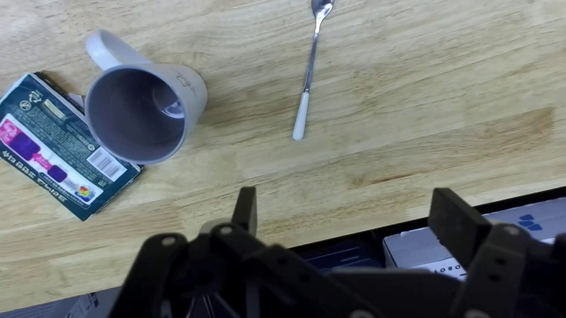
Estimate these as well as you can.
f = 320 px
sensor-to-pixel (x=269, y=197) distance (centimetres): 44.2
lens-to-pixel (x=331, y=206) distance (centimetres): 44.9
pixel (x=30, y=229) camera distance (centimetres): 45.1
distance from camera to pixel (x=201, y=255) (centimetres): 11.1
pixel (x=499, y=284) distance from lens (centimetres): 8.2
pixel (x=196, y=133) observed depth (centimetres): 40.7
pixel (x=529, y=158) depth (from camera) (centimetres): 43.1
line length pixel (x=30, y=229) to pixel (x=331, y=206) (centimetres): 41.8
